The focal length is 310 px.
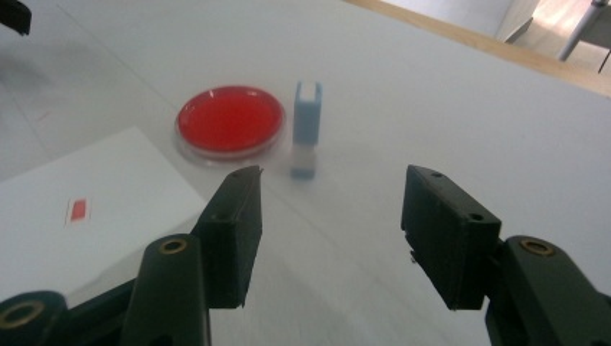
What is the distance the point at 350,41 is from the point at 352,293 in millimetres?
286

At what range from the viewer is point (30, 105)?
254 mm

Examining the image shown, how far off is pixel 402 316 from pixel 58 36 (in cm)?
42.4

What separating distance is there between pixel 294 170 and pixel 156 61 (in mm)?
202

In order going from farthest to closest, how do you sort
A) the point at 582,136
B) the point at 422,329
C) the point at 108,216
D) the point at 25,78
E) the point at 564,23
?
the point at 564,23 → the point at 25,78 → the point at 582,136 → the point at 108,216 → the point at 422,329

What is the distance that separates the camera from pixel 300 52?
1.079ft

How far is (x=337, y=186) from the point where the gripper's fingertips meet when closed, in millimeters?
94

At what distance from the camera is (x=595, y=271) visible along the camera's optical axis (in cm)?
17.0

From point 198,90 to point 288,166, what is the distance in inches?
4.88

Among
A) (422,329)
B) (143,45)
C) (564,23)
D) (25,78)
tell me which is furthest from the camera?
(564,23)

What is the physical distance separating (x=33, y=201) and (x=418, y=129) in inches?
10.53

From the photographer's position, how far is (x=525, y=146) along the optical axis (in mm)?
238

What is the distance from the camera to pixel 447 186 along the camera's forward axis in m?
0.084

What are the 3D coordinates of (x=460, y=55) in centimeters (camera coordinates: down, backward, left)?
(-12.6, -33.6, -16.8)

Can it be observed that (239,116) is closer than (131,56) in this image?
Yes

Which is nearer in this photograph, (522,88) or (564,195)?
(564,195)

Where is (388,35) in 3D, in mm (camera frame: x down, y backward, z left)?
(-160, -364, -97)

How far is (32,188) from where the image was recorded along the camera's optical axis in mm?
197

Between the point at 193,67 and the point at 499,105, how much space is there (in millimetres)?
284

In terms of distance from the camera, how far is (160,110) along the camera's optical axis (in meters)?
0.255

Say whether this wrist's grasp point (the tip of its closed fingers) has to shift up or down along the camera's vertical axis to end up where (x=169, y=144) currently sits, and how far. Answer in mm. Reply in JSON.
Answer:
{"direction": "up", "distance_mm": 27}

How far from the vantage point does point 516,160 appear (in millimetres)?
227

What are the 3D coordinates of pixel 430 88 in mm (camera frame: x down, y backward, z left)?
(-78, -289, -116)

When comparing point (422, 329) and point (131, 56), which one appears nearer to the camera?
point (422, 329)

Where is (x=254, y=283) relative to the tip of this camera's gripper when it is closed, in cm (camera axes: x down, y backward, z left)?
(5.0, -4.7, 3.5)

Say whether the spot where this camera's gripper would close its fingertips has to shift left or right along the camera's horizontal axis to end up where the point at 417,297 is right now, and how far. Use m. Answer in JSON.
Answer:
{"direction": "right", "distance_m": 0.048}

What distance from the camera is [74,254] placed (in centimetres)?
16.7
